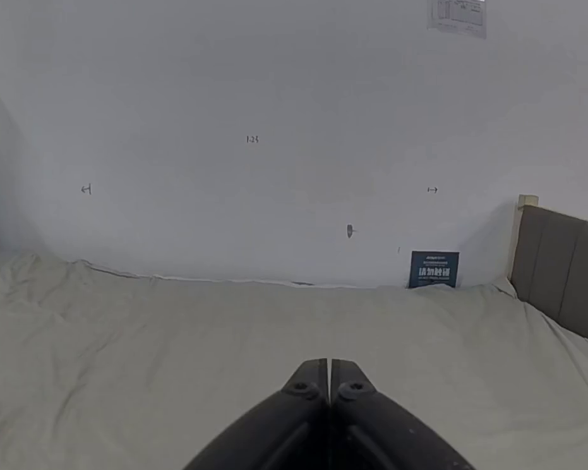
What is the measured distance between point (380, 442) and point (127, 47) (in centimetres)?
138.0

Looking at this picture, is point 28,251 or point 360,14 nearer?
point 360,14

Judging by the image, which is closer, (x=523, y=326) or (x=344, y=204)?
(x=523, y=326)

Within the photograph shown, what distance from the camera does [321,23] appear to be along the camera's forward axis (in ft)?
3.375

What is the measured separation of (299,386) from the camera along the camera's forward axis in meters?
0.097

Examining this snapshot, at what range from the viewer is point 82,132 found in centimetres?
115.9

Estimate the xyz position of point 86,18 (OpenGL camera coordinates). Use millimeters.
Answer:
(-822, 795, -1062)

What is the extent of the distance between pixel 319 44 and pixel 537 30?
2.697 feet

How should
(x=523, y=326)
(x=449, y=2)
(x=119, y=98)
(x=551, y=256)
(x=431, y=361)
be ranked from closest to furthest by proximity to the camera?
(x=431, y=361) < (x=523, y=326) < (x=551, y=256) < (x=449, y=2) < (x=119, y=98)

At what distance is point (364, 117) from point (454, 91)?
0.324 m

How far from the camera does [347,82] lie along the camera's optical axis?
1.067 m

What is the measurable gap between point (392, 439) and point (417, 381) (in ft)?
2.089

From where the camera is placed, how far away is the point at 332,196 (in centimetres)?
114.9

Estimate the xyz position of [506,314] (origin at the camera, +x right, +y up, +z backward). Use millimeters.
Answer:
(585, -235, -868)

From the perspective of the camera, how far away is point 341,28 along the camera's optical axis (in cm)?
102.8

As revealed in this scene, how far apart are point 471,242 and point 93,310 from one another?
3.917 ft

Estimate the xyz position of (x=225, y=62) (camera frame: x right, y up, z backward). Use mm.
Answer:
(-235, 557, -1078)

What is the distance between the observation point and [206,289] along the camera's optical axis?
1072 mm

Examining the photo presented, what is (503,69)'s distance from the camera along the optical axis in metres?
1.010

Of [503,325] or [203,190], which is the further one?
[203,190]

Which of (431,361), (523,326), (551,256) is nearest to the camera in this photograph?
(431,361)

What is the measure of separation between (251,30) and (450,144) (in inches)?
30.09

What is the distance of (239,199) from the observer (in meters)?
1.171
